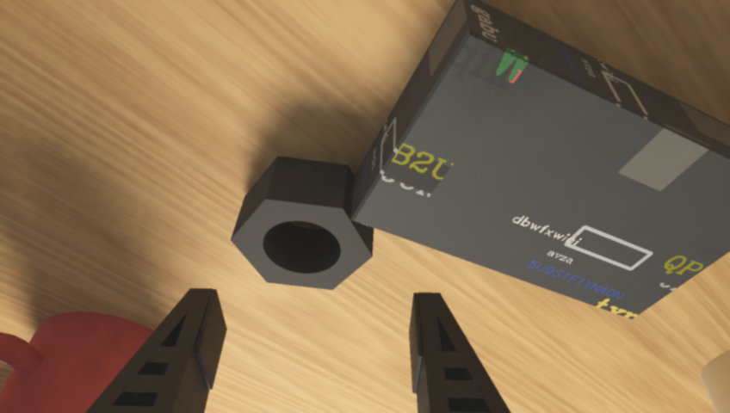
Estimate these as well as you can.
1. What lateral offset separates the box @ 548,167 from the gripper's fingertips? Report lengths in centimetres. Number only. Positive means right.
5.8
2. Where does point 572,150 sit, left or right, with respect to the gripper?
right
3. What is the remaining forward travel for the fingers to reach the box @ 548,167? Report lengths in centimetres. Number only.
3.4
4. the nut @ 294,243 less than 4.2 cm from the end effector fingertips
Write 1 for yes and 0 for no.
0
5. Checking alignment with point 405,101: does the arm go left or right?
right
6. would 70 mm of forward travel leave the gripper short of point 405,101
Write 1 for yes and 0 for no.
0
